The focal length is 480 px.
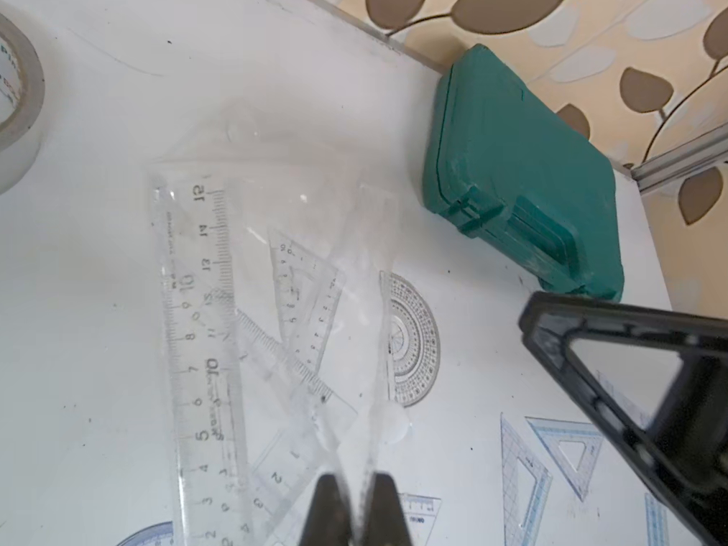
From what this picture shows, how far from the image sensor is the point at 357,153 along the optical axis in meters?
0.420

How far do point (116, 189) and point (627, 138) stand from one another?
27.95 inches

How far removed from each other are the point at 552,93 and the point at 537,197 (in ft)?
0.766

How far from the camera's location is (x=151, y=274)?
29.2 centimetres

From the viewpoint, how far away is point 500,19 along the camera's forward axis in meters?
0.512

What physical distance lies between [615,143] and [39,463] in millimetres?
777

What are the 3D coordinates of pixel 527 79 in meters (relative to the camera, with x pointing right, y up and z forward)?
(0.209, 0.232, 0.597)

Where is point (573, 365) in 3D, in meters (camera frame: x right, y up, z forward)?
(0.079, -0.032, 0.187)

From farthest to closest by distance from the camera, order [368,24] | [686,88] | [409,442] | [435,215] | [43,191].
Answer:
[686,88] → [368,24] → [435,215] → [409,442] → [43,191]

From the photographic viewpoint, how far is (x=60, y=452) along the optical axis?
24.4 cm

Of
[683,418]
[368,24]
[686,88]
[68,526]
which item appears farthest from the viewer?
[686,88]

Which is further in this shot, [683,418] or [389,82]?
[389,82]

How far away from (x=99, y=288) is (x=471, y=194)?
11.62 inches

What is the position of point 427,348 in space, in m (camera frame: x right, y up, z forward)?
(0.051, -0.056, 0.400)

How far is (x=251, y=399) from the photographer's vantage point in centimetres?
30.6

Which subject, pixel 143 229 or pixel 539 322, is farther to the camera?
pixel 143 229

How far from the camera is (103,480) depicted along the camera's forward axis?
0.251 m

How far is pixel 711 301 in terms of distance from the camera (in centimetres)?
71.4

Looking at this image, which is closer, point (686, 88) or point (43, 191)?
point (43, 191)

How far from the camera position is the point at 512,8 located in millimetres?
500

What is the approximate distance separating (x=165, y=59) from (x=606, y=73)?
0.528 metres

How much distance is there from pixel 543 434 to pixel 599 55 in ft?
1.372

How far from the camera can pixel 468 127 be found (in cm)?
43.2
